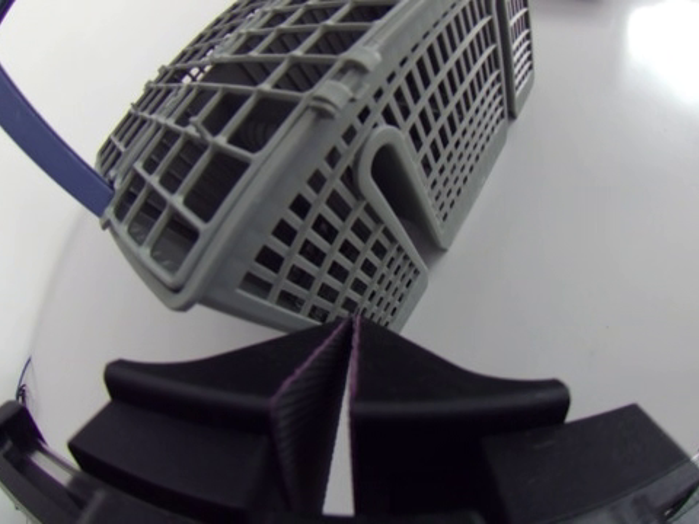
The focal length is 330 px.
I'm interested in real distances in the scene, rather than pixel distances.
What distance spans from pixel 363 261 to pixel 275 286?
3.8cm

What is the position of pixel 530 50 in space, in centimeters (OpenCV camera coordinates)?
(11.1, -13.1, 15.1)

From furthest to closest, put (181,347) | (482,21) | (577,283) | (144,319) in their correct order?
(144,319)
(181,347)
(577,283)
(482,21)

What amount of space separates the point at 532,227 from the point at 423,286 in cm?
6.4

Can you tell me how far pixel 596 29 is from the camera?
168mm

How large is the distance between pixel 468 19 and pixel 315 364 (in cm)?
12.0

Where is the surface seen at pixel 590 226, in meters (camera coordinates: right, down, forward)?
(0.121, -0.016, 0.134)

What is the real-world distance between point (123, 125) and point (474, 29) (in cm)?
16.6

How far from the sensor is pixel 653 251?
0.372 ft

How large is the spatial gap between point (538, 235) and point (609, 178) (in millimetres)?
58

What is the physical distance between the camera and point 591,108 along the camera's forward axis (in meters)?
0.152

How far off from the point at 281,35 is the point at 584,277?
0.532ft

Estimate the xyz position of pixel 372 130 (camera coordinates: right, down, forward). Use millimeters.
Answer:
(6, -34, 81)

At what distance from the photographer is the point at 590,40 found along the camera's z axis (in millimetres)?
168

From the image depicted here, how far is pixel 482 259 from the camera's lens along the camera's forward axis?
0.155 metres

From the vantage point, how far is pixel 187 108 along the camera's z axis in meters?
0.090

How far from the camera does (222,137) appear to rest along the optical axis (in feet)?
0.232

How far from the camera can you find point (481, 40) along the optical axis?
0.102 meters

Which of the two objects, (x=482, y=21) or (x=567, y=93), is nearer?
(x=482, y=21)

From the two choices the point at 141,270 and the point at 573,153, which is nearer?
the point at 141,270

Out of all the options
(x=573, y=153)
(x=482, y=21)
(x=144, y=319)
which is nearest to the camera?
(x=482, y=21)

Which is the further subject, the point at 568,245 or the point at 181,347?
the point at 181,347

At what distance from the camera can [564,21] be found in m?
0.186
